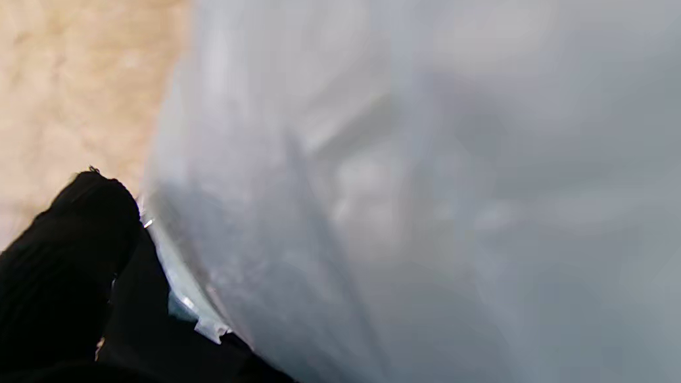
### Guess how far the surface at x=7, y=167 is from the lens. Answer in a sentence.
The camera is separated from the surface at x=7, y=167 by 21.4 cm.

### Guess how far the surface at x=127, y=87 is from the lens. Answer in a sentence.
The camera is separated from the surface at x=127, y=87 by 14.9 cm.

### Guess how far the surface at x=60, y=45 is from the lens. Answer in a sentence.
The camera is separated from the surface at x=60, y=45 by 13.5 cm.

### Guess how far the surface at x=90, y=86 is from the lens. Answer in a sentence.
The camera is separated from the surface at x=90, y=86 by 15.1 cm.

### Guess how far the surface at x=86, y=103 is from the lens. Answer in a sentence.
The camera is separated from the surface at x=86, y=103 by 15.9 cm.

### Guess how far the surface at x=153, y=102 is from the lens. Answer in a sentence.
The camera is separated from the surface at x=153, y=102 by 15.4 cm.

